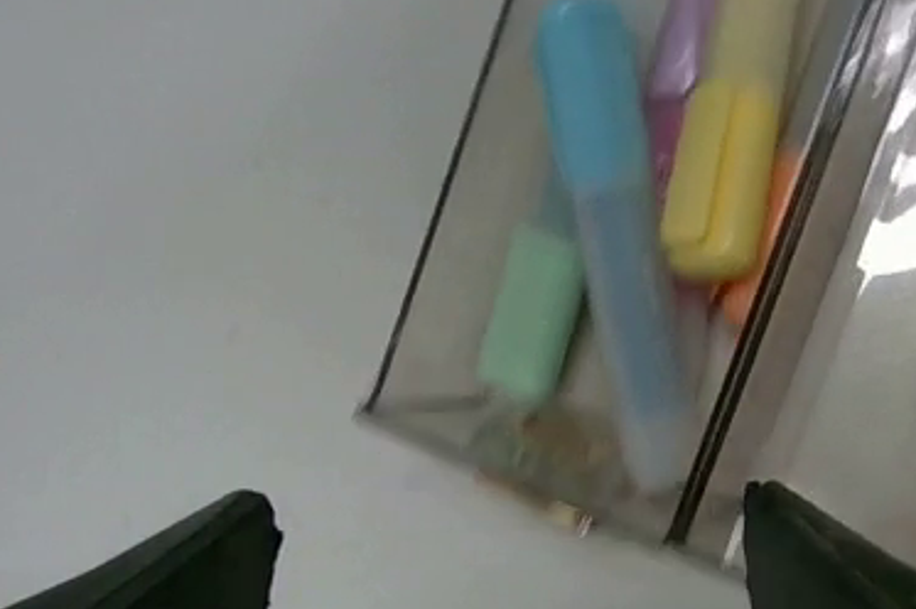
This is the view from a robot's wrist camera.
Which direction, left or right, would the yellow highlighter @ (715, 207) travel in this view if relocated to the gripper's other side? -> left
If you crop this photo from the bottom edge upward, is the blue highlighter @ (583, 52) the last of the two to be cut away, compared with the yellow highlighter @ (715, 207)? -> yes
